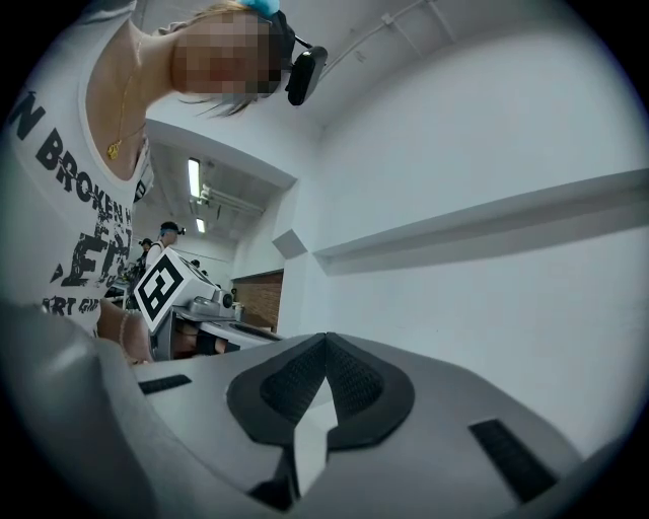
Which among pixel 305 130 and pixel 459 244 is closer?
pixel 459 244

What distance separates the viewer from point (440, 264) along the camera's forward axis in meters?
0.58

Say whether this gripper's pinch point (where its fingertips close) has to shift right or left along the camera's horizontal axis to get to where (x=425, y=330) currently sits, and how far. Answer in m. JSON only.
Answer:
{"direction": "right", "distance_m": 0.438}

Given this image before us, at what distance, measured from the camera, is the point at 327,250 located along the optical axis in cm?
104.2

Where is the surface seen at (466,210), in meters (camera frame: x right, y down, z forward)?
(0.502, -0.172, 0.421)

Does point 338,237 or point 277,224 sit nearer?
point 338,237

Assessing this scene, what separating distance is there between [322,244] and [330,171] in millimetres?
656

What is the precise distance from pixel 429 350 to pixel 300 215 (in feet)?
3.72

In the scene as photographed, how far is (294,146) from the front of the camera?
1.30 metres

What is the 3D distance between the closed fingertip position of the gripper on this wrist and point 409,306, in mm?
696

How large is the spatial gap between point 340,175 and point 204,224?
5364 mm

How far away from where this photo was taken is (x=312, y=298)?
1066 mm

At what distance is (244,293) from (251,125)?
346.5 cm

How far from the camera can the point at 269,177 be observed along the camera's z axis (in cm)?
127.1

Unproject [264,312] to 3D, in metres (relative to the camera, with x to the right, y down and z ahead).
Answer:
(-0.956, 0.831, 2.166)

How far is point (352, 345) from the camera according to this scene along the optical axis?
0.297 ft

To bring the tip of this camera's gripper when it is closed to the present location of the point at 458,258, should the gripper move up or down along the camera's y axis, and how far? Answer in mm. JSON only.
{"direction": "up", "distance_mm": 50}

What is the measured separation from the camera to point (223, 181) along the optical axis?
8.532 ft

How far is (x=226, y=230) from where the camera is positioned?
486.5 cm

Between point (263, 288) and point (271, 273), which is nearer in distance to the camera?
point (271, 273)

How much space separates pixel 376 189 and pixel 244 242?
430.8cm

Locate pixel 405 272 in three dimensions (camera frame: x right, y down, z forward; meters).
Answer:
(0.386, 0.069, 0.707)

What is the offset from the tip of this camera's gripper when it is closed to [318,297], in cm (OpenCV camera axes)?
(-5.1, 23.5, 99.1)

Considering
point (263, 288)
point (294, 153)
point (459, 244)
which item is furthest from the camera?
point (263, 288)

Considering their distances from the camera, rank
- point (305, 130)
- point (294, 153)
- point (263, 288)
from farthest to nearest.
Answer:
point (263, 288) → point (305, 130) → point (294, 153)

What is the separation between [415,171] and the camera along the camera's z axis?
594mm

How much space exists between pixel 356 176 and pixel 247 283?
11.087ft
